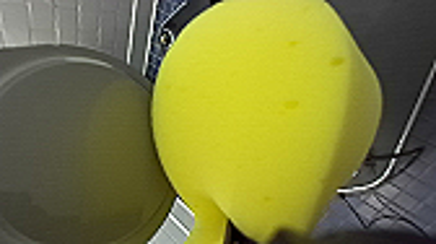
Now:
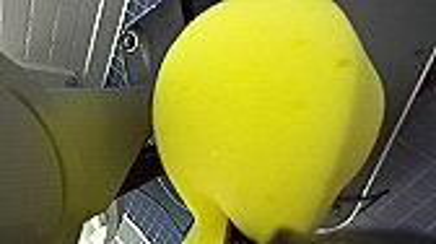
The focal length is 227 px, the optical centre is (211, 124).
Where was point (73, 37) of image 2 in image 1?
[115, 41]
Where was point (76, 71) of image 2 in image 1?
[119, 71]
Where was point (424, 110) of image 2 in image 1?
out of view
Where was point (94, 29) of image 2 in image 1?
[131, 31]
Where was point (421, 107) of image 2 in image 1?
out of view
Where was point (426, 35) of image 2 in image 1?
out of view
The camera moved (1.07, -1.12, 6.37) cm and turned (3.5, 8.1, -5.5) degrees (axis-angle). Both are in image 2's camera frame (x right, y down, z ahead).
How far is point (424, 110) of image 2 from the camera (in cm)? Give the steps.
Match in image 1: out of view, so can't triangulate
Estimated depth ≈ 54.9 cm
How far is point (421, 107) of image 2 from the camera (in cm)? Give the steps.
Match in image 1: out of view, so can't triangulate
Estimated depth ≈ 55.0 cm
